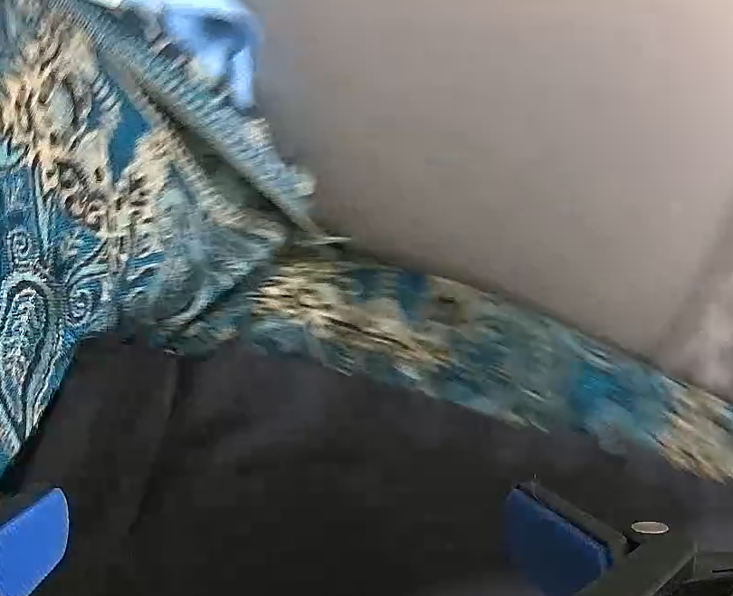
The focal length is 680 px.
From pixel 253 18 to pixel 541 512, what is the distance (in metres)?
0.329

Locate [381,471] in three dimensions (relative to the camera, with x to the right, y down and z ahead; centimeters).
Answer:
(0.6, 6.6, 25.5)

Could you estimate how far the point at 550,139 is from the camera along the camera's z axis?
1.078ft

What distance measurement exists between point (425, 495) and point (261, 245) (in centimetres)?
17.3

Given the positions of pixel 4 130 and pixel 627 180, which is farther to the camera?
pixel 627 180

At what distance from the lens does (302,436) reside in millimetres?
257

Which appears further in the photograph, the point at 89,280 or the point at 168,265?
the point at 168,265

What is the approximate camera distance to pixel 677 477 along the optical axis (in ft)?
1.017

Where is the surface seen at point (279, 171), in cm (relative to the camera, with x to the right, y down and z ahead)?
(-4.6, -6.7, 35.2)

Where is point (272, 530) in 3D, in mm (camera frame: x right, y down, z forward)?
(-32, 81, 225)

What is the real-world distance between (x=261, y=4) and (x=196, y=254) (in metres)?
0.151

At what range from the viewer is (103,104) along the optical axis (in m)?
0.294

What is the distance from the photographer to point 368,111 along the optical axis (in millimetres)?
358

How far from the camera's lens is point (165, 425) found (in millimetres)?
244

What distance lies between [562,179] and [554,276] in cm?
5.3

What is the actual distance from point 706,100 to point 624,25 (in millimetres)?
54

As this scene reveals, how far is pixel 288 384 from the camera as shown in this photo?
0.278 metres

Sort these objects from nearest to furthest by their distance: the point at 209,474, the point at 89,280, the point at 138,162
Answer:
1. the point at 209,474
2. the point at 89,280
3. the point at 138,162

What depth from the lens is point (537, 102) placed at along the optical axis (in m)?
0.325

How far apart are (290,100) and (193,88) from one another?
66 mm

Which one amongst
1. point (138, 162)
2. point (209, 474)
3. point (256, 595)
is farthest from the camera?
point (138, 162)

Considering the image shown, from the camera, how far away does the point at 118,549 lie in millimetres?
208

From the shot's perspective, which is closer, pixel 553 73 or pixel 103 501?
pixel 103 501
